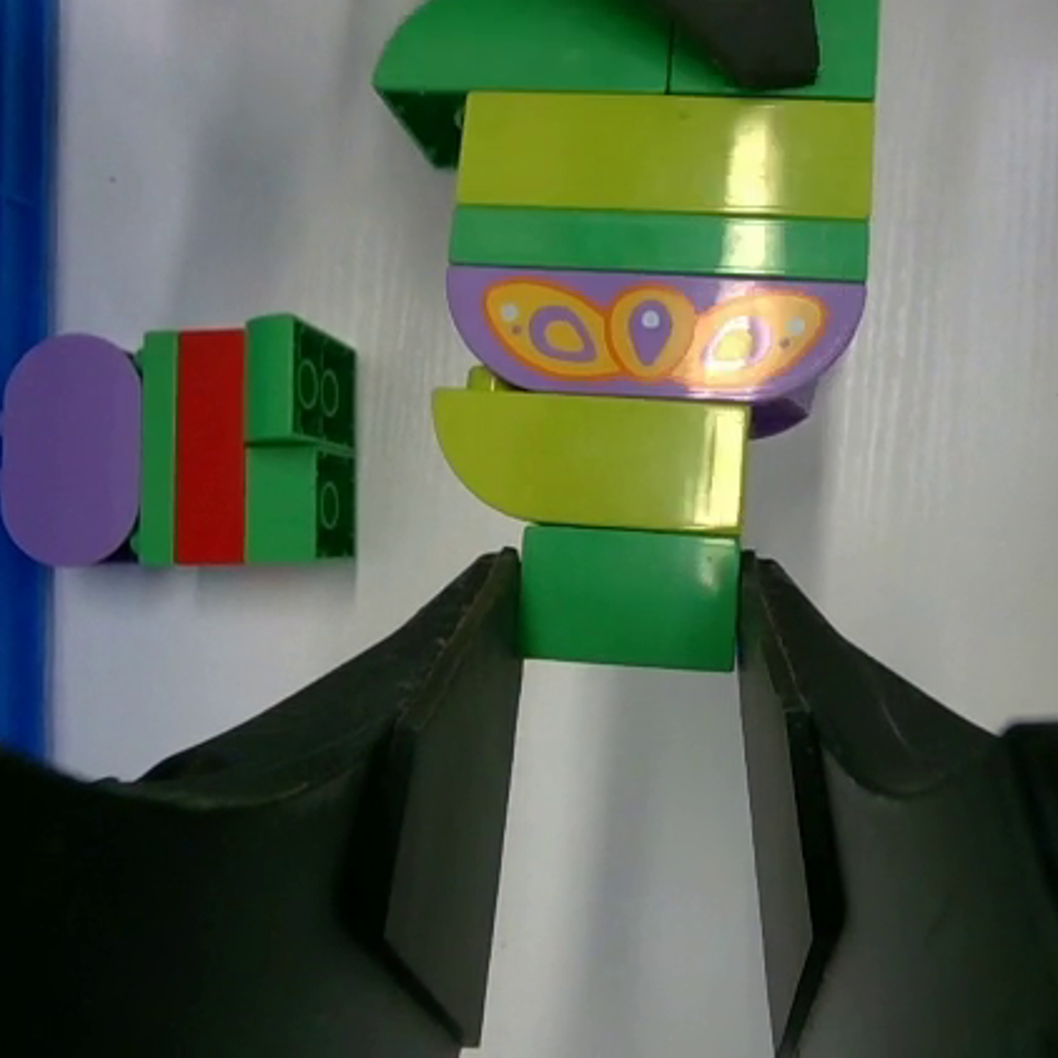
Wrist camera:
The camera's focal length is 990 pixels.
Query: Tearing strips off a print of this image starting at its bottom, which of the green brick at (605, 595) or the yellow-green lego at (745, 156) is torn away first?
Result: The green brick
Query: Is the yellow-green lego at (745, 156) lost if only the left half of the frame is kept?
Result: Yes
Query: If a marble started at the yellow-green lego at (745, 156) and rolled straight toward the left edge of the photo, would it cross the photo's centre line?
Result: Yes
